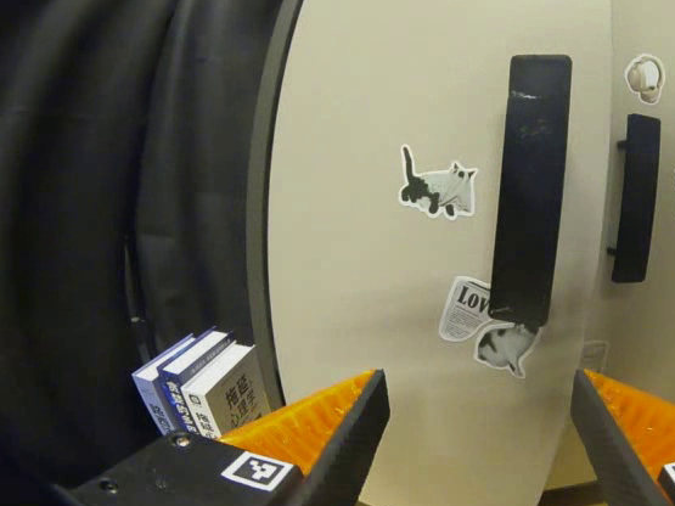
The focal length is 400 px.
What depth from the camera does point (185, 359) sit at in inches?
19.30

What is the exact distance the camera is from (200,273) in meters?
0.763

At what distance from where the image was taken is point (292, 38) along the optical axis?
11.35 inches

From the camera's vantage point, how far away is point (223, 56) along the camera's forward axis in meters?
0.666

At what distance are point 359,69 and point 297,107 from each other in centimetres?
6.4

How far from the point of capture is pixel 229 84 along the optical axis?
681 millimetres

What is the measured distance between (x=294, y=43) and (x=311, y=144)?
10.7 centimetres

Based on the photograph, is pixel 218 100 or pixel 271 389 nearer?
pixel 271 389

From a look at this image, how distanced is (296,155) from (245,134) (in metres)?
0.462

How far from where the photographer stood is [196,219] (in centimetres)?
73.9

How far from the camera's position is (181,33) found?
2.059 ft

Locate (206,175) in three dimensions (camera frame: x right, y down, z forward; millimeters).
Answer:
(-267, -155, 722)

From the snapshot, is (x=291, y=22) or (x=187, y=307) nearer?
(x=291, y=22)

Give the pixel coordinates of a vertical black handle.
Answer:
(529, 189)

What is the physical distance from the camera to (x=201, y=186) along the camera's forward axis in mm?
726

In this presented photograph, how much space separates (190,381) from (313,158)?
0.363 m

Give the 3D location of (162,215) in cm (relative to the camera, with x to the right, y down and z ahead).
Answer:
(-34.9, -6.5, 70.2)

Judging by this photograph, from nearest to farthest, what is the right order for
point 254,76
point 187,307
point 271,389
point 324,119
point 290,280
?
point 324,119 < point 290,280 < point 271,389 < point 254,76 < point 187,307
